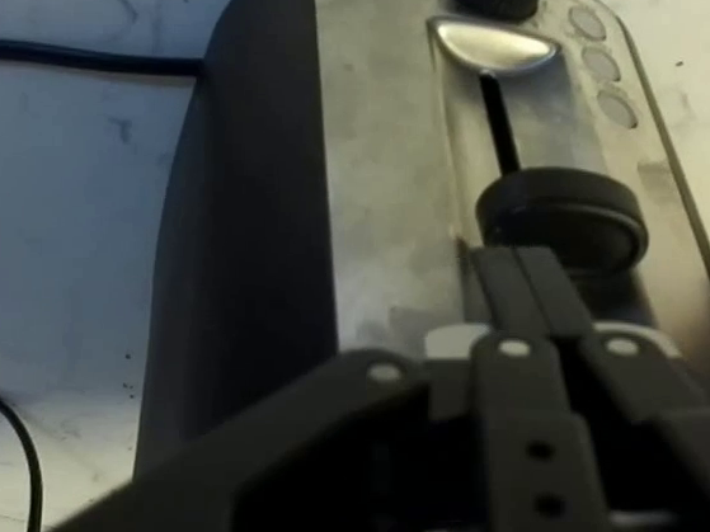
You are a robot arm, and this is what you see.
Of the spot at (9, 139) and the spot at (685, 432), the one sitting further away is the spot at (9, 139).
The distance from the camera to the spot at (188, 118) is 0.32 meters.
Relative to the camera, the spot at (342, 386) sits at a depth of 0.12 meters.
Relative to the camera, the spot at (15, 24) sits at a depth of 0.31 meters.
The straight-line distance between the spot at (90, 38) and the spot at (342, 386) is 0.24 meters.
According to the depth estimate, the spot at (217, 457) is 0.10 meters from the camera.
